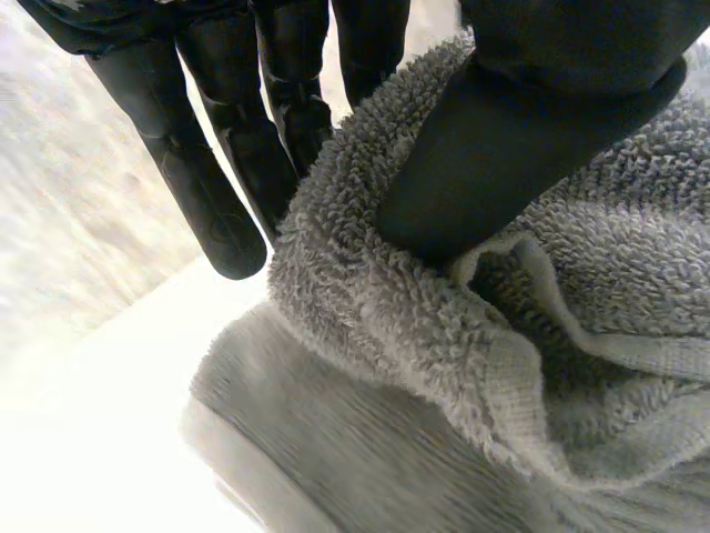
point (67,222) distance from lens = 0.568 m
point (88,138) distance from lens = 0.580 m
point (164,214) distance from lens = 0.647 m
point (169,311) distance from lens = 0.517 m
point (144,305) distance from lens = 0.559 m
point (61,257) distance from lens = 0.566 m
